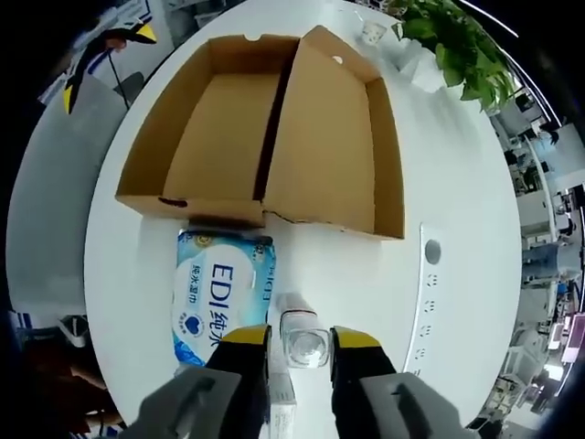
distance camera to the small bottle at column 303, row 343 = 9.8 cm.
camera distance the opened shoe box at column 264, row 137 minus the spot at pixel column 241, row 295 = 8.3 cm.
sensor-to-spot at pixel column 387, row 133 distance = 23.0 cm.
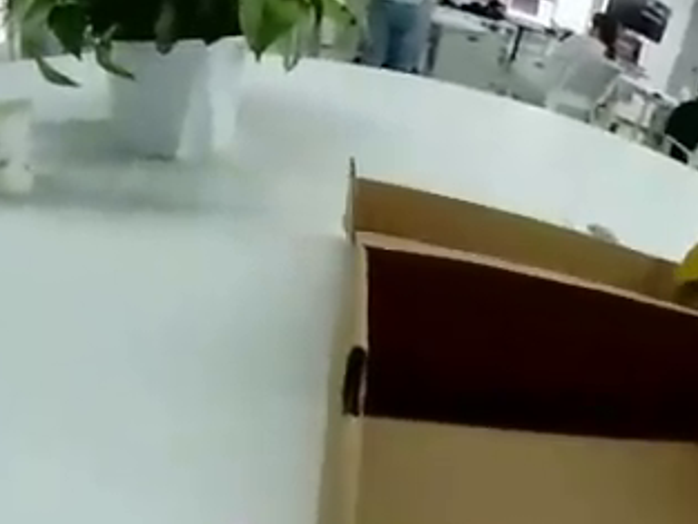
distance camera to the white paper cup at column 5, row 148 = 34.3 cm.
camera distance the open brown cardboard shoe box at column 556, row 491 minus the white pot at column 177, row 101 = -20.9 cm.
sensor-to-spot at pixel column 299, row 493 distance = 19.8 cm.
